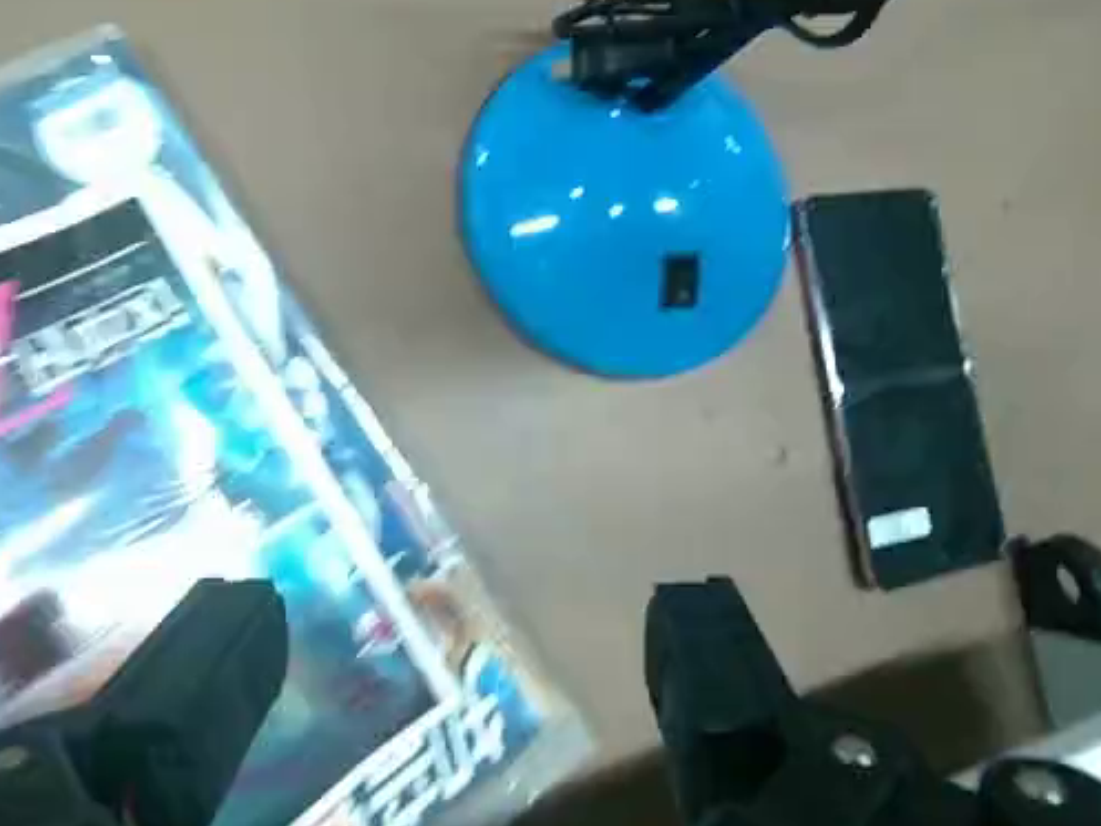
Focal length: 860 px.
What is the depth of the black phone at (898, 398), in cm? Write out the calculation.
Actual size ~ 16.6 cm
Endpoints: (858, 194), (934, 574)
Size in pixels = sqrt((934 - 858)**2 + (574 - 194)**2) = 388 px
Depth = focal length * actual size / size in pixels = 860 * 16.6 / 388 = 36.8 cm
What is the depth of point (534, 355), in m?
0.328
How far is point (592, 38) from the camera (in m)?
0.284
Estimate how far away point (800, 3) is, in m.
0.232
